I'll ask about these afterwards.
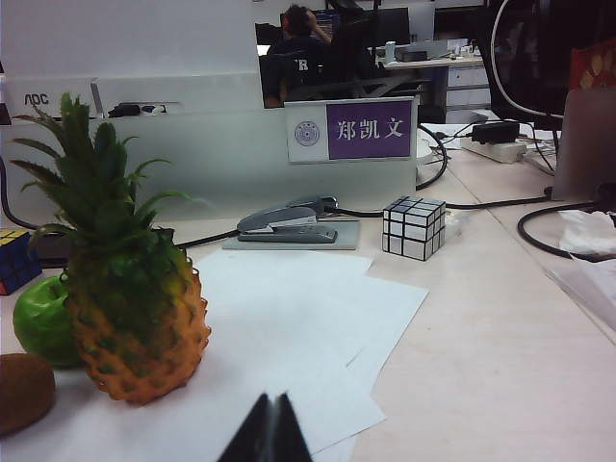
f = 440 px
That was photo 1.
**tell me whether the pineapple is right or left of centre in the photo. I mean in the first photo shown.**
left

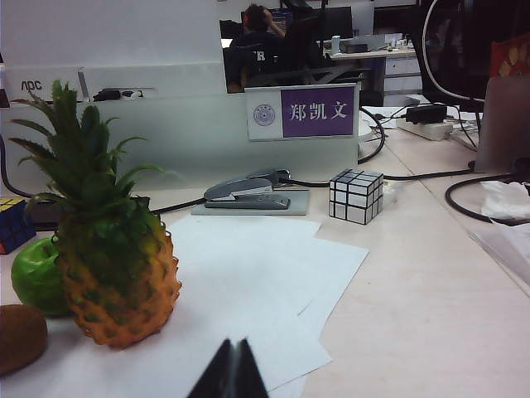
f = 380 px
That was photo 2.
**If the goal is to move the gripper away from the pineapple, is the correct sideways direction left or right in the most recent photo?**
right

